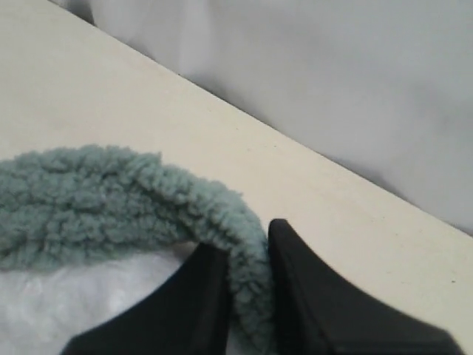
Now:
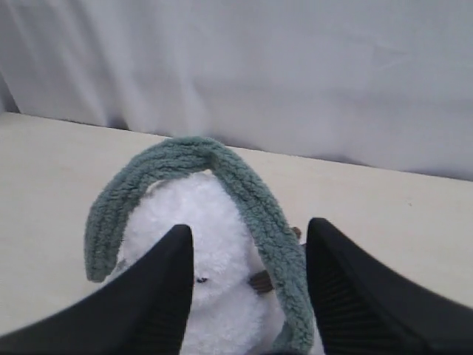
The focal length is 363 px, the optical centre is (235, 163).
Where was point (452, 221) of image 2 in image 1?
out of view
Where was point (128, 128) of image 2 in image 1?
[93, 22]
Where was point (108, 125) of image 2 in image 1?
[68, 7]
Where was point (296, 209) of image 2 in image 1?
hidden
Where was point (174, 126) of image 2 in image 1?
[159, 46]
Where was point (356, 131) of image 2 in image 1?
[416, 153]
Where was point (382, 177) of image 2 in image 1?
[419, 223]
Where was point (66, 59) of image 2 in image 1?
out of view
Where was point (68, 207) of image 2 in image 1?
out of view
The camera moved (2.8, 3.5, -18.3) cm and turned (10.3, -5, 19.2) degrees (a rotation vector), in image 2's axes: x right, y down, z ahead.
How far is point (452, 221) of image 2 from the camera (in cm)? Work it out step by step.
Same point in image 1: out of view, so can't triangulate
Depth by eye ≈ 46.6 cm
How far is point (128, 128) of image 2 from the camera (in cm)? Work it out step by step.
Same point in image 1: (93, 22)
Lens distortion: small
With the camera's turn undone = (93, 22) rotated by (-10.3, 5, -19.2) degrees = (108, 140)
Parallax in x = 108 − 128 = -20 px
Pixels from centre = 108 − 235 = -127 px
Depth = (focal length × move right − pixels from centre × move ahead) / parallax = (363 × 2.8 − (-127) × (-18.3)) / (-20) = (1016.4 − 2324.1) / (-20) = -1307.7 / (-20) = 65.4 cm
